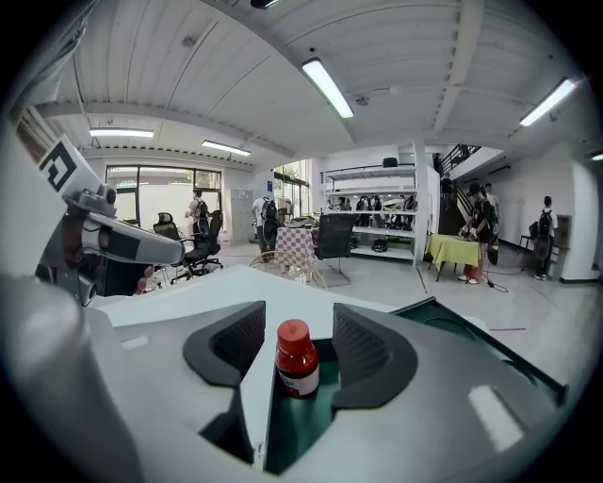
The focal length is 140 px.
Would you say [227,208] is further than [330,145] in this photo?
Yes

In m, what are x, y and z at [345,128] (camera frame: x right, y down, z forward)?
(0.946, -2.201, 2.467)

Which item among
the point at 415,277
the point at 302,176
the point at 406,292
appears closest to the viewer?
the point at 406,292

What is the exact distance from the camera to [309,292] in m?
0.386

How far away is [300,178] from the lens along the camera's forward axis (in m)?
5.618

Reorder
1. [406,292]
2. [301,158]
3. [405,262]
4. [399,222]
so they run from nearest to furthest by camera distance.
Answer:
[406,292] < [405,262] < [399,222] < [301,158]

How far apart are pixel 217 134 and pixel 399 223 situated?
4963 mm

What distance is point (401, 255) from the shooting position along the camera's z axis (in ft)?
8.372

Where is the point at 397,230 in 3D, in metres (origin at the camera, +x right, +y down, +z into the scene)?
(2.266, -0.117, 2.938)

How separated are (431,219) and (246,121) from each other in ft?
20.084

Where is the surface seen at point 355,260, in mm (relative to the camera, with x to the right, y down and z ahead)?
(1188, 531, 2876)

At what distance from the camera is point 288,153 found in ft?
13.418

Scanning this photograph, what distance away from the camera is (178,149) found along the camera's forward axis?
2997 millimetres

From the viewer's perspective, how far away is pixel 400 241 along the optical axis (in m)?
2.964

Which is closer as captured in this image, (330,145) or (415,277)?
(415,277)

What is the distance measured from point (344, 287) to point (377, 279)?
58.8 centimetres

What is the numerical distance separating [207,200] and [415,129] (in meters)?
6.523

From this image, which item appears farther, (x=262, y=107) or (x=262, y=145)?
(x=262, y=145)

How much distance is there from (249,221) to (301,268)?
13.170 ft

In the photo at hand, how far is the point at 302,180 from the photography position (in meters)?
5.649

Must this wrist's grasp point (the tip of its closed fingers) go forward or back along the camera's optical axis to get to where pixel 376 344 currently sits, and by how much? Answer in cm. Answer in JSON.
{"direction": "back", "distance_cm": 6.3}

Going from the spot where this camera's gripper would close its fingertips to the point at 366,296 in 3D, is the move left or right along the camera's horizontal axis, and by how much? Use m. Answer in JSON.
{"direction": "right", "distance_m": 0.848}

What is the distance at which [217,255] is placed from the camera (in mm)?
3701

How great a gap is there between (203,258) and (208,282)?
7.867 ft

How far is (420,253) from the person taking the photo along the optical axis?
248.2 centimetres

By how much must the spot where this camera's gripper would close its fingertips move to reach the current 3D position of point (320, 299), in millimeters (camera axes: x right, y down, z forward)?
(63, 115, 248)

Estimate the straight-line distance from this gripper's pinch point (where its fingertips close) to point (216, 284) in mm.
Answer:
424
